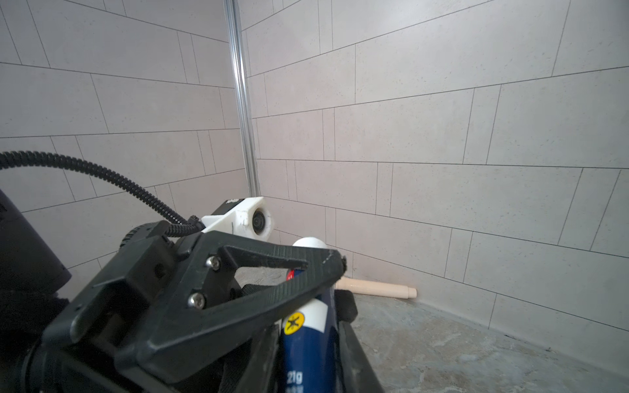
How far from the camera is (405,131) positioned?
50.2cm

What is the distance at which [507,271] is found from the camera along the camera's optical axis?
45.6 cm

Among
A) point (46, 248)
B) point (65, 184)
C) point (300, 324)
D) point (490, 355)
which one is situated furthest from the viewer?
point (65, 184)

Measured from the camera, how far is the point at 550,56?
34.8cm

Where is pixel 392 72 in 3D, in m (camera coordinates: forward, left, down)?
(0.486, -0.196, -0.288)

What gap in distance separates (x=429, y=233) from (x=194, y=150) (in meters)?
0.70

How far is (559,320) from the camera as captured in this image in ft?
1.39

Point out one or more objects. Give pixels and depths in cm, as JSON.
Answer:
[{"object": "blue glue stick", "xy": [310, 343], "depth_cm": 7.7}]

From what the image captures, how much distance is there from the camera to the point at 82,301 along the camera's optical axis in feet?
0.28

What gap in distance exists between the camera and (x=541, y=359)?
41.4 cm

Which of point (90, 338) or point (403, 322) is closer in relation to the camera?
point (90, 338)

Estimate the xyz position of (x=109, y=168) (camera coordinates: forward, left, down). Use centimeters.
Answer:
(53.5, 47.1, -10.1)

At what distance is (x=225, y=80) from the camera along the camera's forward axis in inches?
28.78

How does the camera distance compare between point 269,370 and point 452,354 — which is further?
point 452,354

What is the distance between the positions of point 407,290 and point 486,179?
0.30 metres

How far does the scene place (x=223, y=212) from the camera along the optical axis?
0.625 feet

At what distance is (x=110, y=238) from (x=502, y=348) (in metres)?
0.91

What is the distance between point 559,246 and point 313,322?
0.56 meters
